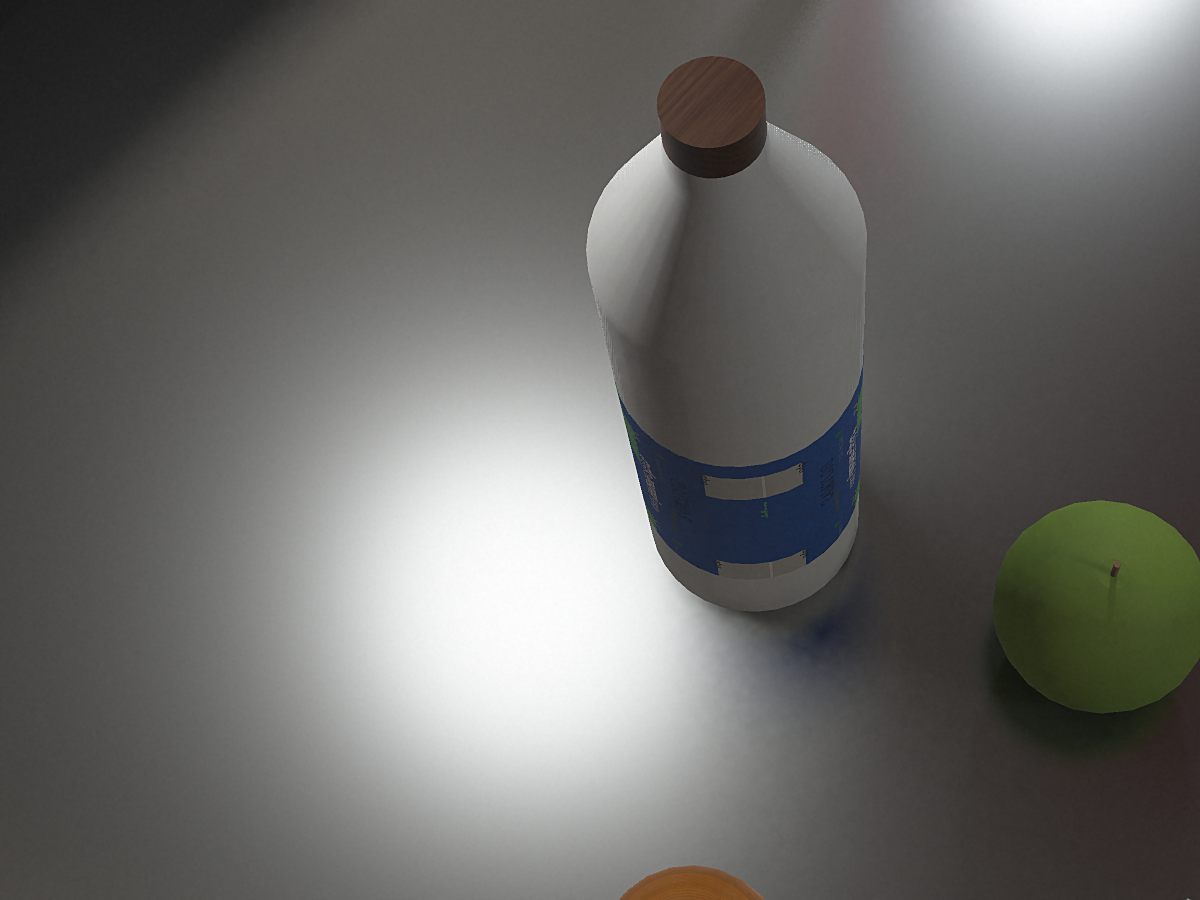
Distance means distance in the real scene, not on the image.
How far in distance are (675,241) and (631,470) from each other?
0.905 feet

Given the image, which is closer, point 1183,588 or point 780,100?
point 1183,588

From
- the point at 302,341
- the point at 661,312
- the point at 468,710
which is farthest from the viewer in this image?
the point at 302,341

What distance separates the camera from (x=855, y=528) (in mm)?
796

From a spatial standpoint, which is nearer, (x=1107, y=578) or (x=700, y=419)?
(x=700, y=419)

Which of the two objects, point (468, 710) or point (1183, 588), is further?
point (468, 710)

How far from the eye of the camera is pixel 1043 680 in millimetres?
727

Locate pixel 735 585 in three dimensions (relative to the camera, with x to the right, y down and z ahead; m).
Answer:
(0.054, 0.054, 0.769)

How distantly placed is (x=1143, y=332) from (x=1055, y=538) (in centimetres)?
14.7

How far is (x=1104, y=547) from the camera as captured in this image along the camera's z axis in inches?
28.12

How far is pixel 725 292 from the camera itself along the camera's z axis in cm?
56.8

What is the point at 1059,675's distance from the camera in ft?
2.356

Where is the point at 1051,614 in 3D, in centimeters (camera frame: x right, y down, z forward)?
(16.7, 6.1, 71.3)

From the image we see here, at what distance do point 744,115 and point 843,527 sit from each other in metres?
0.270

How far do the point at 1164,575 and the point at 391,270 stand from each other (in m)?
0.372

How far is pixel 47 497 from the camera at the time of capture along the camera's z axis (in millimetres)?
855

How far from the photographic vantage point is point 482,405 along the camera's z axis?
0.849 meters

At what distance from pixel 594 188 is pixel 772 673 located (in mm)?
246

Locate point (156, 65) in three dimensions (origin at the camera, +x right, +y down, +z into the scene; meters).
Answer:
(-0.217, -0.188, 0.942)

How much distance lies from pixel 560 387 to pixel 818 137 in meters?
0.169

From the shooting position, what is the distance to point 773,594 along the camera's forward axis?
77.9cm

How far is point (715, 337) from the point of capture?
1.899ft

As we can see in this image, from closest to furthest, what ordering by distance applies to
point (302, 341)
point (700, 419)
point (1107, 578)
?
point (700, 419) < point (1107, 578) < point (302, 341)
